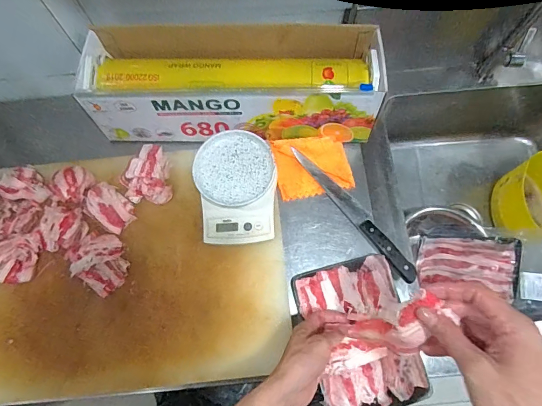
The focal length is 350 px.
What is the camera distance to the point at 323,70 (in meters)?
0.600

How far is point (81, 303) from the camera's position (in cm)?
57.1

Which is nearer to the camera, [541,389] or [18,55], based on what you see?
[541,389]

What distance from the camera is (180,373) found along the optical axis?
544 mm

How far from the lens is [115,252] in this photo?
58.8cm

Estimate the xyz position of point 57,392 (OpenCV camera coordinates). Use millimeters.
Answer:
(-320, 285, 531)

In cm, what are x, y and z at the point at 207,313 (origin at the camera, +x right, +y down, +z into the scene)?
(-10.2, 17.7, 56.8)

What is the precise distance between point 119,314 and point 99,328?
0.115 ft

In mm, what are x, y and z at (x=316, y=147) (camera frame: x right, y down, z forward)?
(83, -101, 650)

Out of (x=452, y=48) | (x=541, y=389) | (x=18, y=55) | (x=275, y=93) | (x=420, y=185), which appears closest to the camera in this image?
(x=541, y=389)

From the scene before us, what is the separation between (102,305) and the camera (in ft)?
1.869

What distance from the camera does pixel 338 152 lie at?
64.3 centimetres

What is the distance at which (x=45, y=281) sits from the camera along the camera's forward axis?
1.923ft

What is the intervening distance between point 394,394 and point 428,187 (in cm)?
60.7

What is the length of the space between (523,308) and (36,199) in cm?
96.4

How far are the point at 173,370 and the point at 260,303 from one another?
166 mm

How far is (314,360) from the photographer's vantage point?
43.9cm

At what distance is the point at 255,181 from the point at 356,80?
0.789ft

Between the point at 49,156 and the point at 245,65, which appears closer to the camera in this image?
the point at 245,65

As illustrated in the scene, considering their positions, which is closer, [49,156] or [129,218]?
[129,218]

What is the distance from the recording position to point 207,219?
596 mm

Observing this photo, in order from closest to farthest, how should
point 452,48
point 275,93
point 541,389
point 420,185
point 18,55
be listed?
point 541,389 < point 275,93 < point 18,55 < point 452,48 < point 420,185

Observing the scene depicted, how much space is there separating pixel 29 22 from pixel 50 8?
47mm
